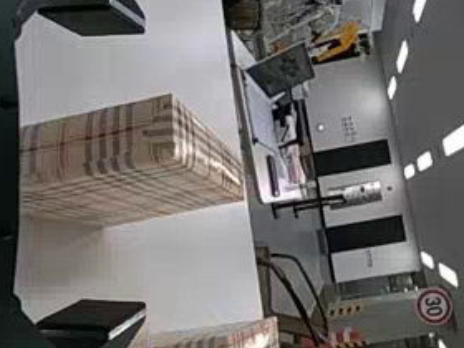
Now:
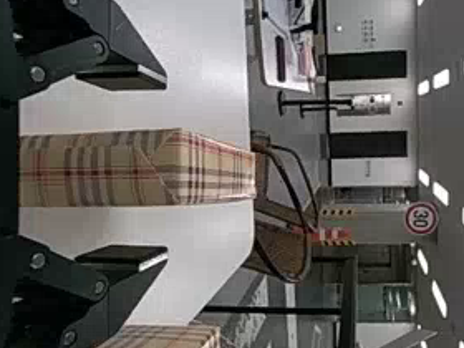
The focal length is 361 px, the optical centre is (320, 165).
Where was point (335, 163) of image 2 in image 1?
[335, 257]
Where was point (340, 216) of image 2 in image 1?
[349, 314]
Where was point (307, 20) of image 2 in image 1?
[293, 136]
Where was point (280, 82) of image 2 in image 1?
[275, 196]
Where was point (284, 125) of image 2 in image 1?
[279, 226]
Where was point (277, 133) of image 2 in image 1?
[274, 238]
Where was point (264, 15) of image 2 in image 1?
[254, 141]
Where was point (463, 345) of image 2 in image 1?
out of view
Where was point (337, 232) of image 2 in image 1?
[348, 334]
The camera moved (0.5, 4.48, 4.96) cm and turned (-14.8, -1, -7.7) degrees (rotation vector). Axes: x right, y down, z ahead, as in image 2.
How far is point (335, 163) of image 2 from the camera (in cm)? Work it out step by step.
Same point in image 1: (335, 257)
Lens distortion: small
Corrected for the turn = (335, 257) rotated by (14.8, 1, 7.7) degrees = (335, 164)
Parallax in y = 164 - 163 = 1 px, too small to triangulate
Depth ≈ 1043.0 cm
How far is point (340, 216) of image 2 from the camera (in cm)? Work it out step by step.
Same point in image 1: (349, 314)
Lens distortion: small
Corrected for the turn = (349, 314) rotated by (14.8, 1, 7.7) degrees = (340, 216)
Parallax in x = 340 - 340 = 0 px, too small to triangulate
Depth ≈ 819.2 cm
